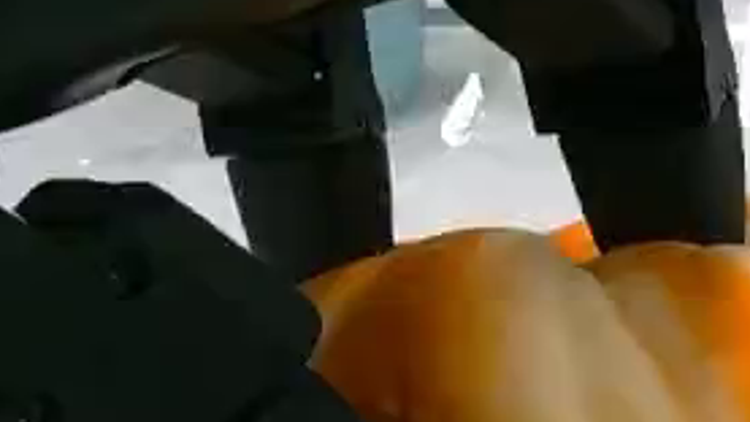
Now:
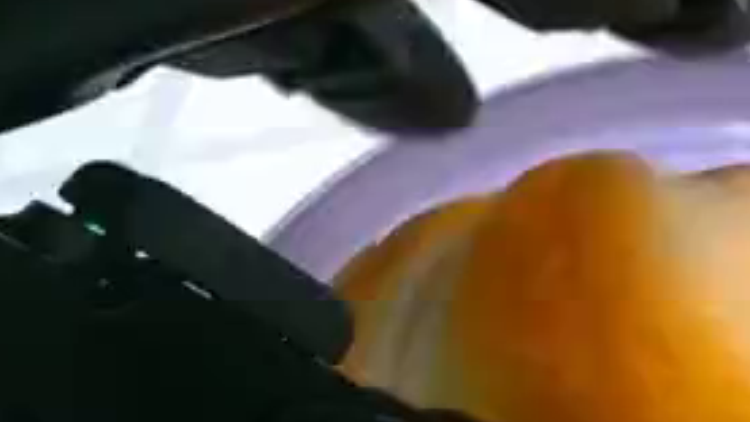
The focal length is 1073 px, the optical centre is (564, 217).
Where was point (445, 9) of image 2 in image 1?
out of view
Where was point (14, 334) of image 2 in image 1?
on the gripper
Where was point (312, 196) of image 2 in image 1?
out of view
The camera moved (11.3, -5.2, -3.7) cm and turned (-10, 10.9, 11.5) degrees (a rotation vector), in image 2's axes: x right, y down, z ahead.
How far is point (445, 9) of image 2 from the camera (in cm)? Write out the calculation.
Same point in image 1: out of view, so can't triangulate
Depth by eye ≈ 35.5 cm
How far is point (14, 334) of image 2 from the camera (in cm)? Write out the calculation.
Same point in image 1: it moves with the camera, so can't triangulate
Depth by eye ≈ 8.0 cm
